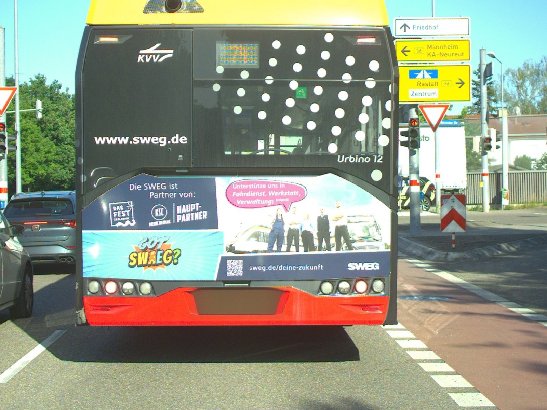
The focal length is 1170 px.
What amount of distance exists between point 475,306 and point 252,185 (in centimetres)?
612

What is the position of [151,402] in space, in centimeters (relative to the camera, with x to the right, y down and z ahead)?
(-85, 138, 821)

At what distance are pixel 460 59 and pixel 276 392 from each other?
23.2m

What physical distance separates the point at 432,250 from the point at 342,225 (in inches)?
598

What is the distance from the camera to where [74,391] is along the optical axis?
28.3 feet

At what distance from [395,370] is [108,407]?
2.64m

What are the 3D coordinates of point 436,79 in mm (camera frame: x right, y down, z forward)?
(4259, -3279, 30666)

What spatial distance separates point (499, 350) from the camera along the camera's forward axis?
425 inches

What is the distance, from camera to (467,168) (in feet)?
173

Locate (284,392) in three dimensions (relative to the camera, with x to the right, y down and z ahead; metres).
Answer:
(0.08, 1.36, 8.57)

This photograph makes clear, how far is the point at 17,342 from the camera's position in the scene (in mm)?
11382

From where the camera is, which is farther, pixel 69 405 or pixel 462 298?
pixel 462 298

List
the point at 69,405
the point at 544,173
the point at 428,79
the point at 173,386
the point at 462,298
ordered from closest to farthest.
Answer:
the point at 69,405, the point at 173,386, the point at 462,298, the point at 428,79, the point at 544,173

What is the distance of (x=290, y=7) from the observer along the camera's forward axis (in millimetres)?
9089

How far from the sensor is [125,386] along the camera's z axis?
876 cm

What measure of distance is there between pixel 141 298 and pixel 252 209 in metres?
1.15

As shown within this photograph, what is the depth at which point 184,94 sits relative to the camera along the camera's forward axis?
29.7 feet

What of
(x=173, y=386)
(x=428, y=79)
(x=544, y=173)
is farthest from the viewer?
(x=544, y=173)

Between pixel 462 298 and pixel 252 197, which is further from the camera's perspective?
pixel 462 298

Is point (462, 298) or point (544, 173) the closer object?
point (462, 298)

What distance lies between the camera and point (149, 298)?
902 centimetres

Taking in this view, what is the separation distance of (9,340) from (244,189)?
3.60 metres

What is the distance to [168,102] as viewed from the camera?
8.94 m
